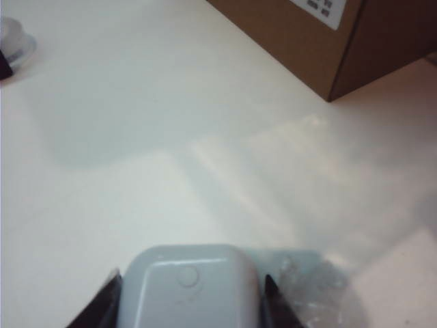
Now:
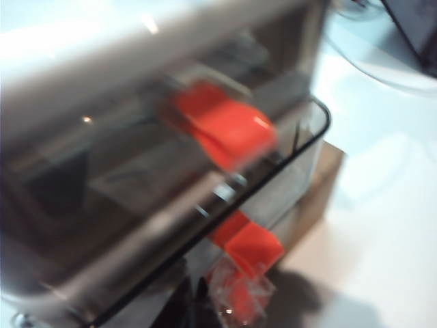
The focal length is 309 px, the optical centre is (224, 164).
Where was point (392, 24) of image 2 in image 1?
out of view
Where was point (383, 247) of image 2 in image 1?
out of view
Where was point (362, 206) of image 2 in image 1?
out of view
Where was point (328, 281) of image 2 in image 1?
out of view
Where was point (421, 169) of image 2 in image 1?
out of view
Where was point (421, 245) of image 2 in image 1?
out of view
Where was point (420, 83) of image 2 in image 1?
out of view
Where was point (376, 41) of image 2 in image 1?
out of view
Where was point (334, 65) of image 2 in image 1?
out of view
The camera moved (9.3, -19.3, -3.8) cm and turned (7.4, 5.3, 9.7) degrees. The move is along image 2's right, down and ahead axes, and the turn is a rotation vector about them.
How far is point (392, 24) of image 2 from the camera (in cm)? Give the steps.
Match in image 1: out of view, so can't triangulate
Depth by eye ≈ 60.7 cm
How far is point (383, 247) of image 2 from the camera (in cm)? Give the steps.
Match in image 1: out of view, so can't triangulate
Depth by eye ≈ 29.0 cm
